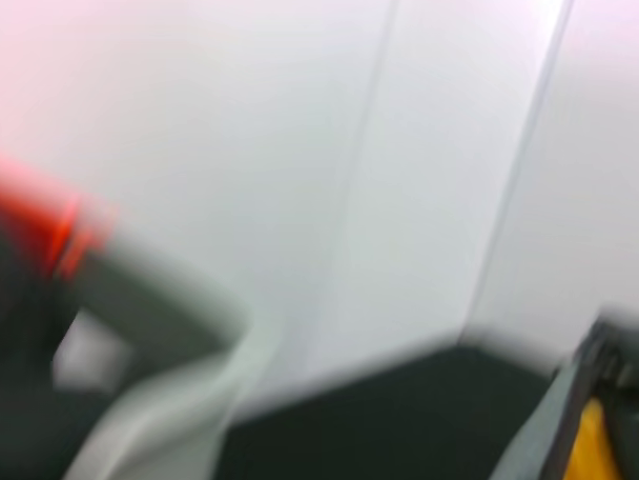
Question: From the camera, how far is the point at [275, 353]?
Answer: Approximately 59.2 cm.

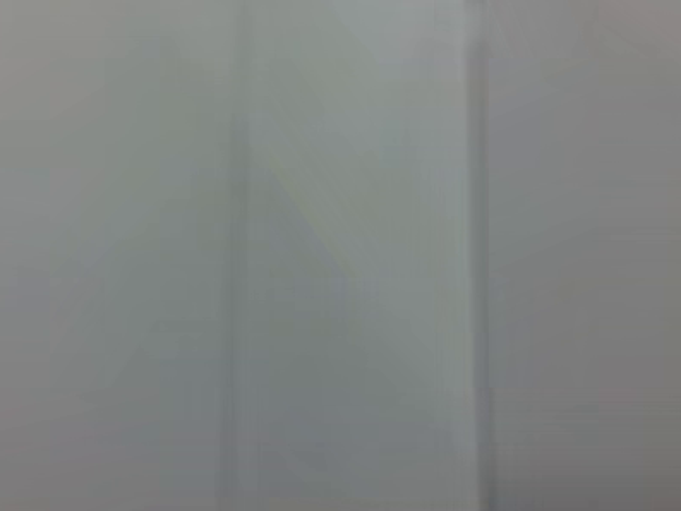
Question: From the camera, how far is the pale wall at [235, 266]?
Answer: Approximately 63.9 cm.

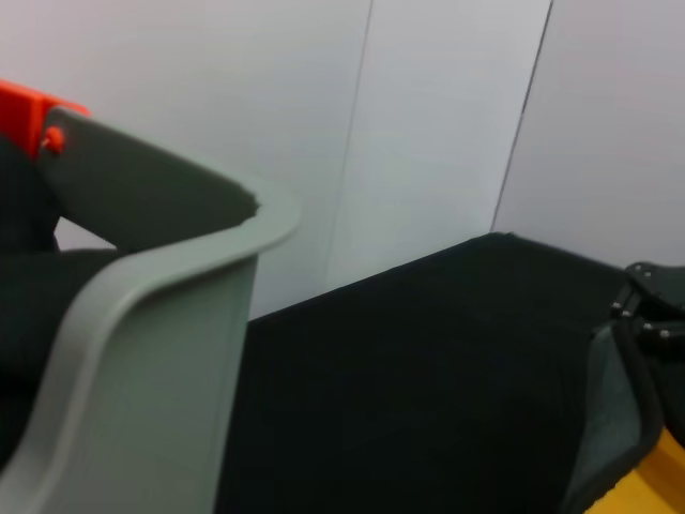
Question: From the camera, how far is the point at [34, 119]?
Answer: Approximately 23.4 cm.

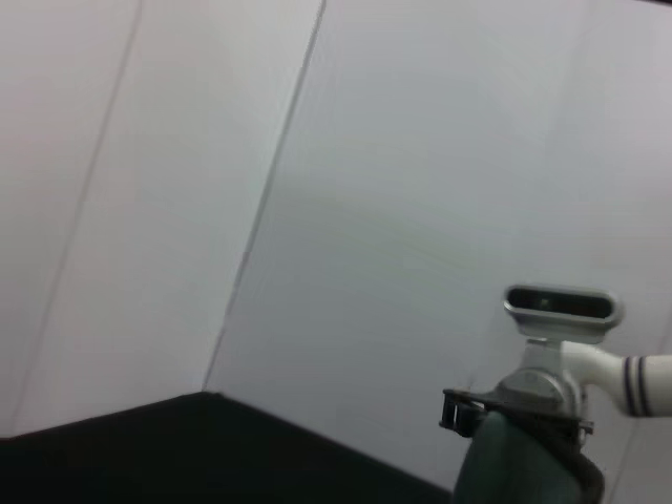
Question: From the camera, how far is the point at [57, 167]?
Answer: Approximately 58.8 cm.

